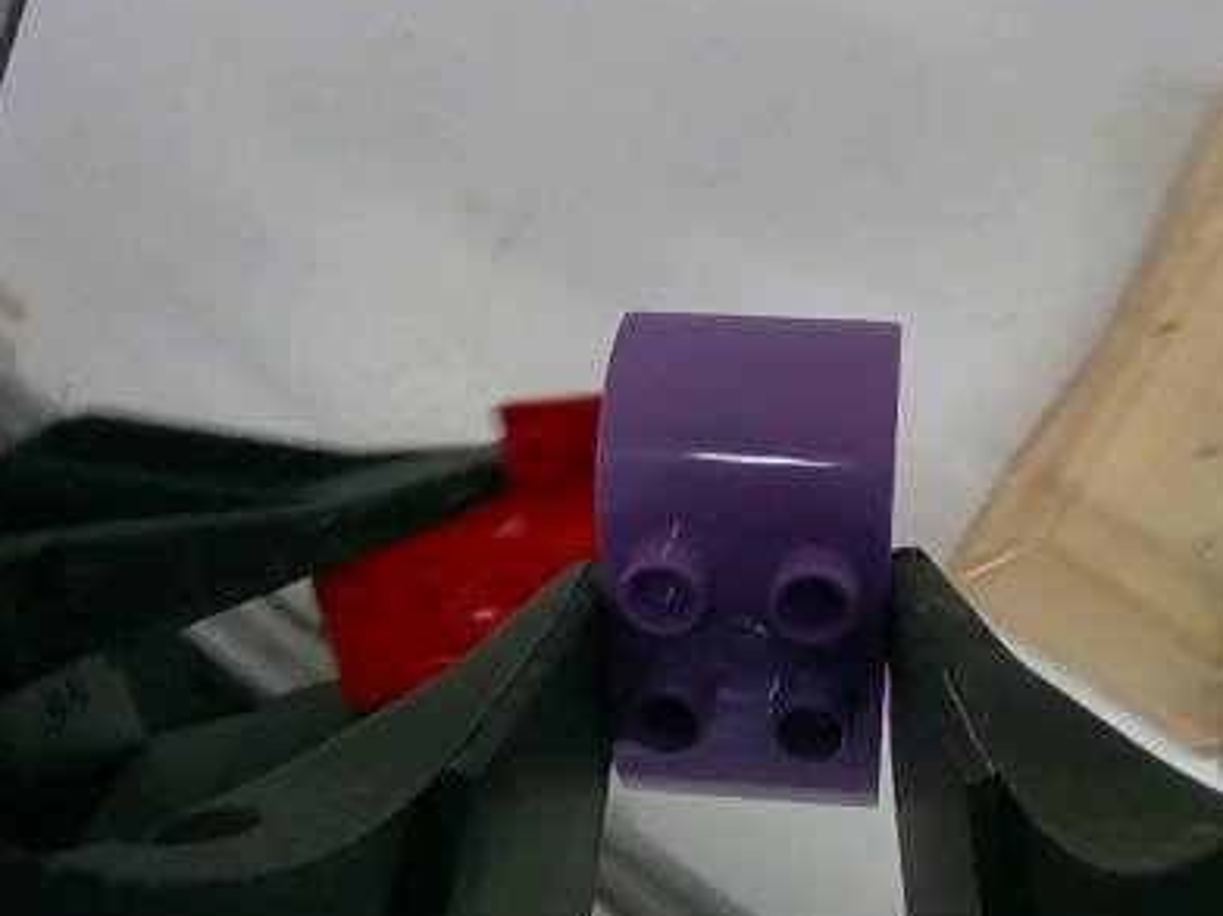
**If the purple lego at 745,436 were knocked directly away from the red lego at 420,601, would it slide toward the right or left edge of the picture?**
Right.

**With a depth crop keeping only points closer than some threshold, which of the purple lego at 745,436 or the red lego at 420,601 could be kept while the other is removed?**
The purple lego.

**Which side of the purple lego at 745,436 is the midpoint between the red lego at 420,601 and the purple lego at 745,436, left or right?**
Left.

